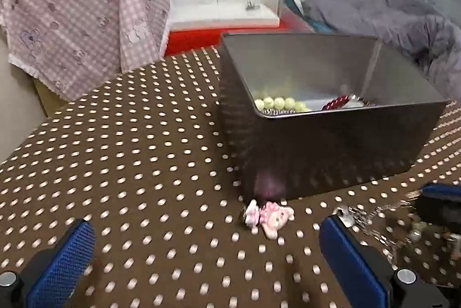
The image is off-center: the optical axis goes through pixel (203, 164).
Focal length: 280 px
Q1. What are the coordinates, in cm, of the pink charm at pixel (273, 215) in a camera-centered frame with axes x right, y down, z forward?
A1. (3.8, 4.2, 15.0)

